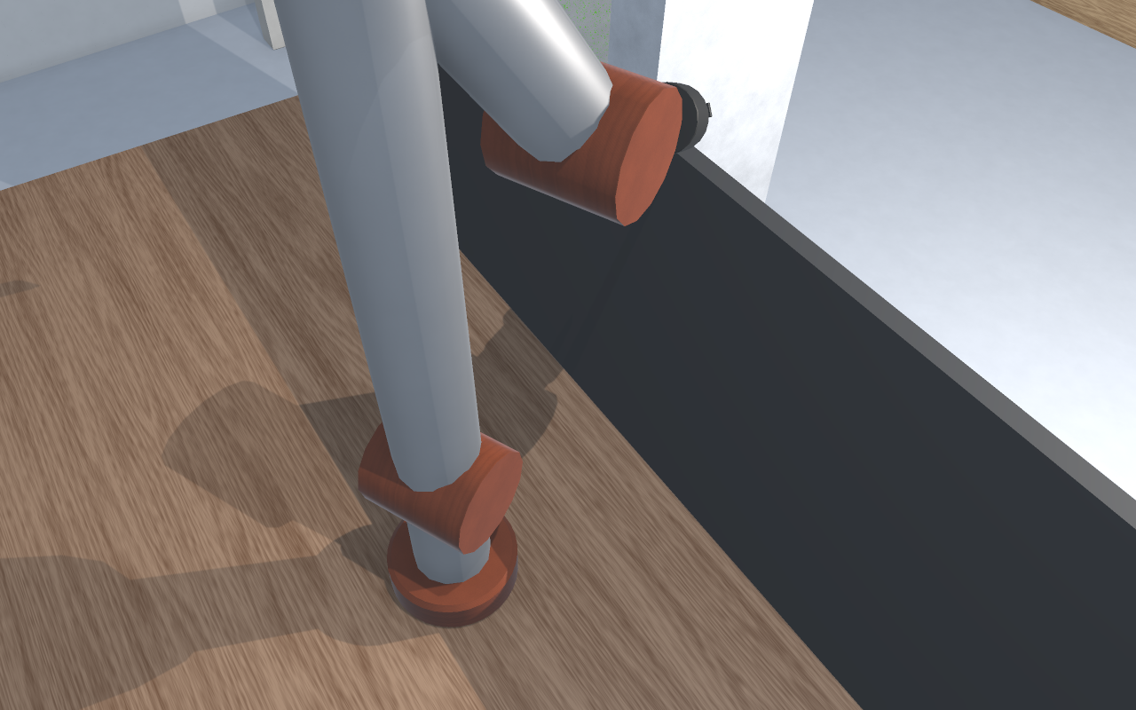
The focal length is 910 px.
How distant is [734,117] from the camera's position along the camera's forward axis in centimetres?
145.1

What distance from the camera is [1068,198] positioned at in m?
2.464

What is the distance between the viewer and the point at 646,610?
2.463 ft

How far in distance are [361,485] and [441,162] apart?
300mm

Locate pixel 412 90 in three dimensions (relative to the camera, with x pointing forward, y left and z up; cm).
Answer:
(38.5, 6.6, 11.2)

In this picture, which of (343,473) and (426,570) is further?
(343,473)

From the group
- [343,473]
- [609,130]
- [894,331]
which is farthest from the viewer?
[343,473]

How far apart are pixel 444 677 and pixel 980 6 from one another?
3.230 m

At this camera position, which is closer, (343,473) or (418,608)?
(418,608)

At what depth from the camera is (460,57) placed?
1.334 ft

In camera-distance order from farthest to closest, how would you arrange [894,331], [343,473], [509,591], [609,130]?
1. [343,473]
2. [509,591]
3. [894,331]
4. [609,130]

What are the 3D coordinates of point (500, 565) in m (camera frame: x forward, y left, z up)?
(0.735, 0.055, -0.171)

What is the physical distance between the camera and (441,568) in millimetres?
705

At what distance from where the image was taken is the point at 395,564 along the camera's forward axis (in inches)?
28.90

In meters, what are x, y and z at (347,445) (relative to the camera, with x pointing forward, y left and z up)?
(0.851, 0.207, -0.086)

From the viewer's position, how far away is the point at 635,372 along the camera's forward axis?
109.6 cm

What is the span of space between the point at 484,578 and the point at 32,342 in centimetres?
55.4

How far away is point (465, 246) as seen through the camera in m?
1.410

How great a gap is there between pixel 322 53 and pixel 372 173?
60 mm

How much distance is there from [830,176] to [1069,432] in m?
0.935

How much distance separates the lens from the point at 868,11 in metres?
3.108

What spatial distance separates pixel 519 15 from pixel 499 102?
0.170ft
